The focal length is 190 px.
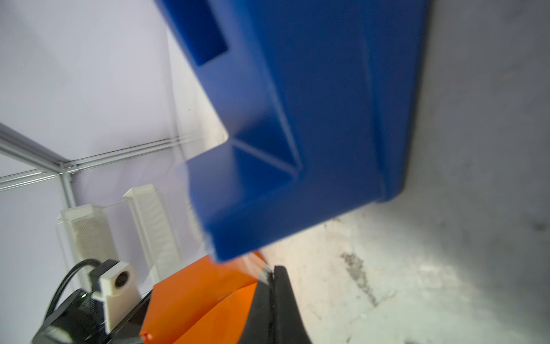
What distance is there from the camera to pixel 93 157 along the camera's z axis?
2.304ft

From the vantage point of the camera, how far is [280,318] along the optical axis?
0.063 metres

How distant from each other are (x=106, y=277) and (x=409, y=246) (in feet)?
1.147

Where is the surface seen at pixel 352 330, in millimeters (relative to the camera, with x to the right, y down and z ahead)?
(51, 98, 123)

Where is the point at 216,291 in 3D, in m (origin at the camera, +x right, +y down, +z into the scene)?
(-0.063, 0.134, 0.222)

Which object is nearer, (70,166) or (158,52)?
(158,52)

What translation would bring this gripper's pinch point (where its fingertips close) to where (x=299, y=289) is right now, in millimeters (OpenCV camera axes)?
(26, 54, 83)

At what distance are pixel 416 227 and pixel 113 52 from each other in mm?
522

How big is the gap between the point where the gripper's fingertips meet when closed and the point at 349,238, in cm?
4.5

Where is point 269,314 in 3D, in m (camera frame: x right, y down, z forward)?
(-0.001, 0.047, 0.066)

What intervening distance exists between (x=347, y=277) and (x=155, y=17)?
452 millimetres

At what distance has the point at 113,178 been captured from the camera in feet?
2.381

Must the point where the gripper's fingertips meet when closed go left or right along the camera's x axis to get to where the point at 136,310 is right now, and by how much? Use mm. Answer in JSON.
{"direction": "left", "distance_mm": 201}

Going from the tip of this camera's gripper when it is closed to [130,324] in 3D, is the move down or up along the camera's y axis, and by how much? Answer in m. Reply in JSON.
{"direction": "down", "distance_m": 0.153}

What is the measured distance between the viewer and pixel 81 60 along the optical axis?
0.368 m

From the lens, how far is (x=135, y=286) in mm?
301

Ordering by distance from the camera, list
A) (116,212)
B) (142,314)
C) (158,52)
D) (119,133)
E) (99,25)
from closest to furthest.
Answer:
(142,314) → (99,25) → (158,52) → (119,133) → (116,212)

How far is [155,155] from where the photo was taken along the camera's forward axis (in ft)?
2.624

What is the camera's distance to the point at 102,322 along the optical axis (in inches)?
11.57

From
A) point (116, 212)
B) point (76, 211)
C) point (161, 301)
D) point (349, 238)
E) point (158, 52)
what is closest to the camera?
point (349, 238)

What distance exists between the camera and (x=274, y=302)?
0.071 meters

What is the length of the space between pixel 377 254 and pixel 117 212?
86.7 cm

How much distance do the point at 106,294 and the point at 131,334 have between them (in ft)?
0.199

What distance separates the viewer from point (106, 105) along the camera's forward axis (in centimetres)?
49.9

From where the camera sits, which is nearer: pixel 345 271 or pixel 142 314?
pixel 345 271

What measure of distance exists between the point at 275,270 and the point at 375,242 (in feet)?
0.154
